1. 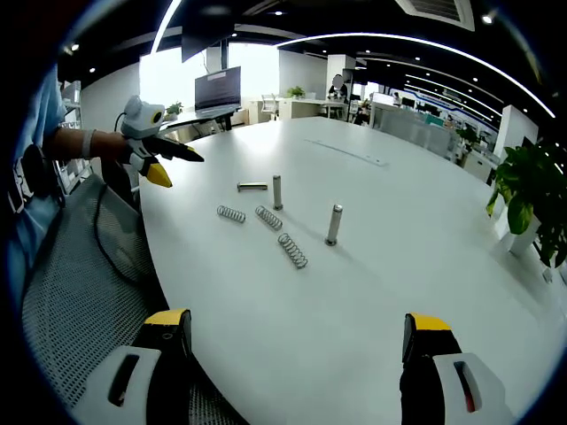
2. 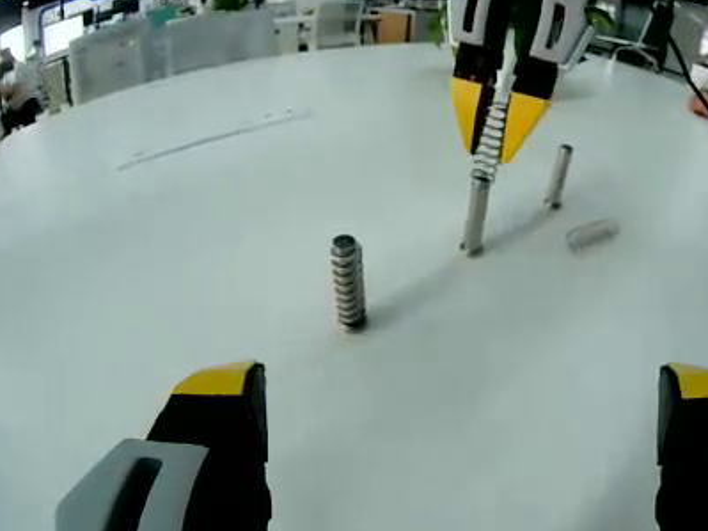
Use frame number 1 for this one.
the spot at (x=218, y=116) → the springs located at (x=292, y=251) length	78 centimeters
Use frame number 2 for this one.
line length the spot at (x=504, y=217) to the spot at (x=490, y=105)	12 centimeters
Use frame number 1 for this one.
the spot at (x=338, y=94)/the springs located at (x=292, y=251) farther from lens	The spot at (x=338, y=94)
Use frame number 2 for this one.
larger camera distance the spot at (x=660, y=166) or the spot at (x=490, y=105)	The spot at (x=660, y=166)
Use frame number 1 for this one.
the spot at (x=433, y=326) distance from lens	7 centimeters
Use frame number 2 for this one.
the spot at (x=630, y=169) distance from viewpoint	36 centimeters
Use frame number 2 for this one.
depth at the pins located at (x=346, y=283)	19 centimeters
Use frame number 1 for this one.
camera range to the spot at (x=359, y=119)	365 centimeters
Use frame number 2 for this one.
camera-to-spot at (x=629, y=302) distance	20 centimeters
